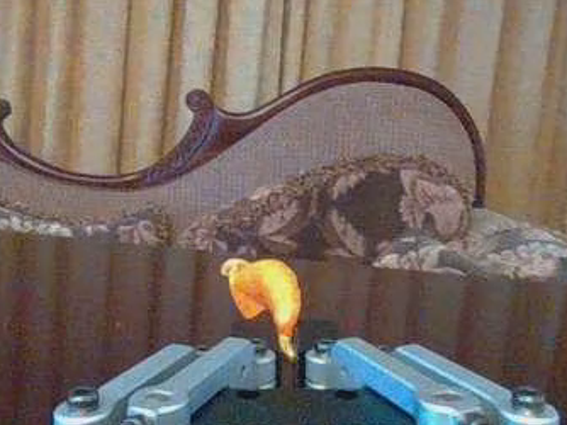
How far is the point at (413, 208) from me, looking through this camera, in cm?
158 cm
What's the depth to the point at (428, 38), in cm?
237 cm
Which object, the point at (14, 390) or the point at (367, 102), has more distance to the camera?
the point at (367, 102)
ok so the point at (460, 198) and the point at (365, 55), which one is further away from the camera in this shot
the point at (365, 55)
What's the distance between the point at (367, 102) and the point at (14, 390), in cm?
157 cm
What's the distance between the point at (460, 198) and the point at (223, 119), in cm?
67 cm
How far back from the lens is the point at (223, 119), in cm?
185 cm
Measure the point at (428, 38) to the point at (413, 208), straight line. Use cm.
102 cm
